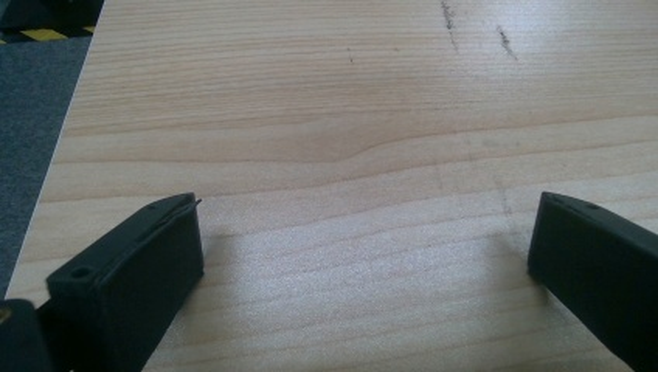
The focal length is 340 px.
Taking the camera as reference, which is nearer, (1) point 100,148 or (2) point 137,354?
(2) point 137,354

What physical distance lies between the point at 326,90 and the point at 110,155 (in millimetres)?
82

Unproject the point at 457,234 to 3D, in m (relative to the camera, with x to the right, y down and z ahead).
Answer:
(0.041, 0.015, 0.107)

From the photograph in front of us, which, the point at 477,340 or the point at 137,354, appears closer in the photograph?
the point at 137,354

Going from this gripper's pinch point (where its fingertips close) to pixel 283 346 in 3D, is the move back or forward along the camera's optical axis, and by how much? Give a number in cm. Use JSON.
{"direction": "back", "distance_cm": 2.0}

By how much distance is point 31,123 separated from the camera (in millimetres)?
949

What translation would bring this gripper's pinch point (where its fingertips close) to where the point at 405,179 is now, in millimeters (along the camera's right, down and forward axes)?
(17, -10, 2)

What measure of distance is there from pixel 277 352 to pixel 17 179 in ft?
3.702

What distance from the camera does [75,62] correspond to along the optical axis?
1.029 m

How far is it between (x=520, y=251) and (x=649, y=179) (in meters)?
0.056

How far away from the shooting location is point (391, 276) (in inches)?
3.99

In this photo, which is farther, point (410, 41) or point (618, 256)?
point (410, 41)

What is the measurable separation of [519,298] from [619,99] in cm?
9.1

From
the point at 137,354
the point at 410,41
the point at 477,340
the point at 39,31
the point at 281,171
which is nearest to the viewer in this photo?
the point at 137,354

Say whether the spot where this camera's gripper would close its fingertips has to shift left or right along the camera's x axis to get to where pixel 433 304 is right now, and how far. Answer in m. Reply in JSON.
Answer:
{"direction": "right", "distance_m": 0.021}

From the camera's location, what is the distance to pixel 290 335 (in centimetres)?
9.4

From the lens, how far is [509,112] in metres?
0.126

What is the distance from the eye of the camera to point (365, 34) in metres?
0.143

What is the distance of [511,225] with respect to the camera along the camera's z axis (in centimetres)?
10.8

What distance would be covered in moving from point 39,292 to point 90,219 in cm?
2.5

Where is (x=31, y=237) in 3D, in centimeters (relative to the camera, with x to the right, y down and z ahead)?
(-9.5, 1.7, 10.7)

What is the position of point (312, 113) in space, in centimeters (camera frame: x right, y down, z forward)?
(-0.6, -2.7, 12.6)

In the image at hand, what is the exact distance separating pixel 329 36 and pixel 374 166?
6.4 centimetres

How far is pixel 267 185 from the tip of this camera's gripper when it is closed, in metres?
0.031

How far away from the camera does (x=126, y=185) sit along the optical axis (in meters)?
0.114

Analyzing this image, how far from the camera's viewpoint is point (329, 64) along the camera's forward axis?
5.36 inches

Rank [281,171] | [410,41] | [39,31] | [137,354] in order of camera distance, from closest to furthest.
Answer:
[137,354], [281,171], [410,41], [39,31]
